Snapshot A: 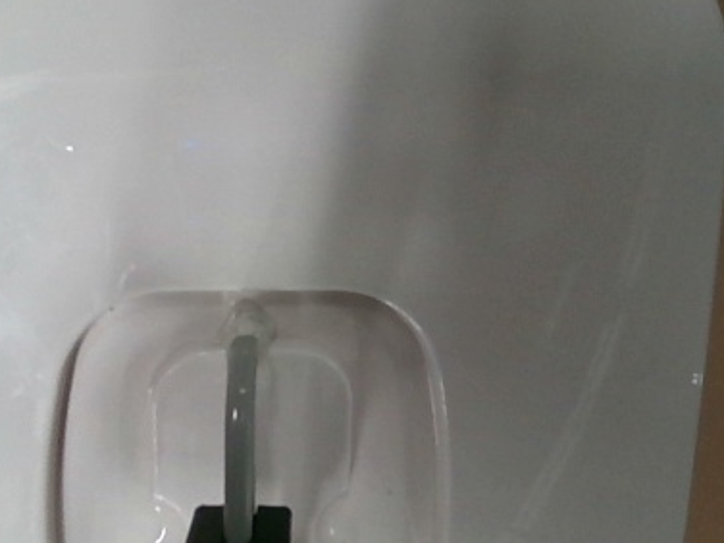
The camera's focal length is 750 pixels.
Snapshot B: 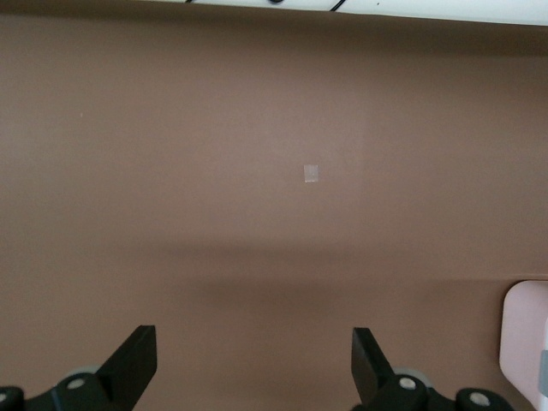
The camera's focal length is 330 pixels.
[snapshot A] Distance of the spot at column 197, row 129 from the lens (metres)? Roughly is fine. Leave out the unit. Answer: 0.17
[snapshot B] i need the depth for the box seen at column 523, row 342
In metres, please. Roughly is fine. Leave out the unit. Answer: 0.53
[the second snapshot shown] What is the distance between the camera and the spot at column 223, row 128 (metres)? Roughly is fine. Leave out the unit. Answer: 0.58
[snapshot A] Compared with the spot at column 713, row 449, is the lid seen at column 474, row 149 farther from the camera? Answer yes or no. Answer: no
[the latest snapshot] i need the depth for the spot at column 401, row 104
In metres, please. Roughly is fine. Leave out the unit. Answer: 0.57
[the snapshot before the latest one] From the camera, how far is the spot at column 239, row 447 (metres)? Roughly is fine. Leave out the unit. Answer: 0.15
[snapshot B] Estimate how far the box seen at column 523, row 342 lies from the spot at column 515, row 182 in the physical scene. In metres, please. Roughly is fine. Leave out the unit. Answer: 0.27
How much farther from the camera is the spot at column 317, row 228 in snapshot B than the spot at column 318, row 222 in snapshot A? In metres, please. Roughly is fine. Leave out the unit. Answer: 0.42
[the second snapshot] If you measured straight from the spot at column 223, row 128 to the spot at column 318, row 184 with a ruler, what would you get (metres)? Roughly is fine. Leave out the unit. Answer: 0.19
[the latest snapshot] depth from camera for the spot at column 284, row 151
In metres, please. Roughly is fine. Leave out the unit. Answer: 0.58
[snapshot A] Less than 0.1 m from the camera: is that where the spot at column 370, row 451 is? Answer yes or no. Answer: no
